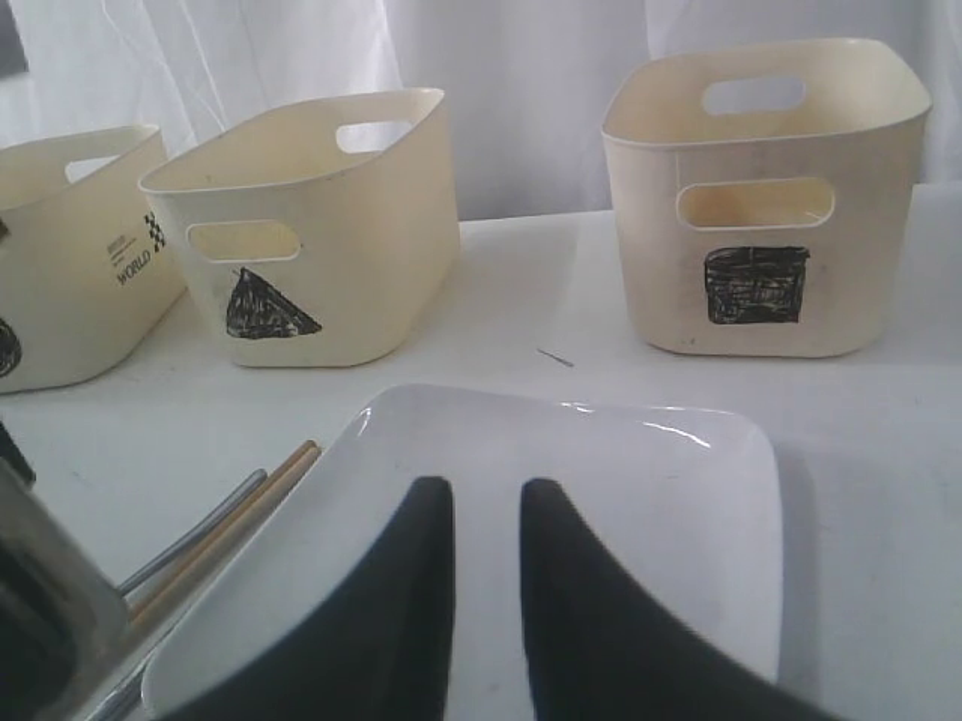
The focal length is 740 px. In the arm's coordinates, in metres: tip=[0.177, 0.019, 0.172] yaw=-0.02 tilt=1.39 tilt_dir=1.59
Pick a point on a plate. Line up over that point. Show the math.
Plate: pixel (672, 487)
Spot straight below the gripper: below the picture
Error right in the picture: about 0.072 m
Error up in the picture: about 0.210 m
Picture right, in the arm's axes = (cos(yaw), sin(yaw)) = (cos(-0.02), sin(-0.02)) = (1.000, -0.020)
Picture up, in the arm's axes = (-sin(yaw), cos(yaw)) = (0.020, 1.000)
Move = error right * picture right + error up * picture up = 0.072 * (1.000, -0.020) + 0.210 * (0.020, 1.000) = (0.076, 0.209) m
Target = tip + move = (0.177, 0.019) + (0.076, 0.209) = (0.253, 0.228) m
Length of the move = sqrt(0.076^2 + 0.209^2) = 0.222 m
Lined up to begin with (within 0.02 m)? 0.222 >= 0.02, so no
